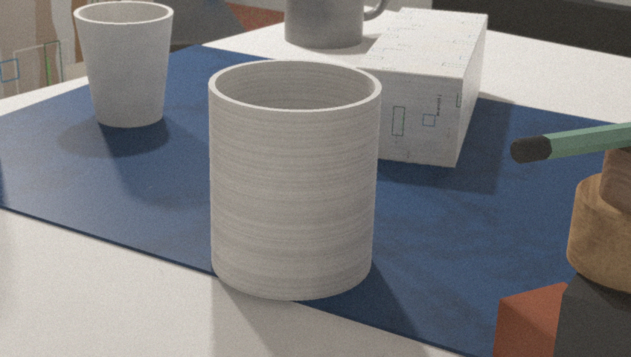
<question>Is the spot at pixel x=291, y=296 further away from the camera than the box near x=427, y=83? Return JSON.</question>
<answer>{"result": false}</answer>
<question>I'm trying to figure out if the spot at pixel x=512, y=251 or the cup near x=126, y=59 is closer to the camera. Which? Return JSON.</question>
<answer>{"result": "spot at pixel x=512, y=251"}</answer>
<question>Camera-to-mug near x=292, y=176 range, in mm? Roughly is fine. Return JSON.</question>
<answer>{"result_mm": 429}</answer>
<question>Tell me if the spot at pixel x=170, y=74 is beyond 1100 mm from the camera. Return JSON.</question>
<answer>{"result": false}</answer>
<question>What distance is the spot at pixel x=375, y=47 from the camera at, in mm? Roughly is fine. Return JSON.</question>
<answer>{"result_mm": 653}</answer>
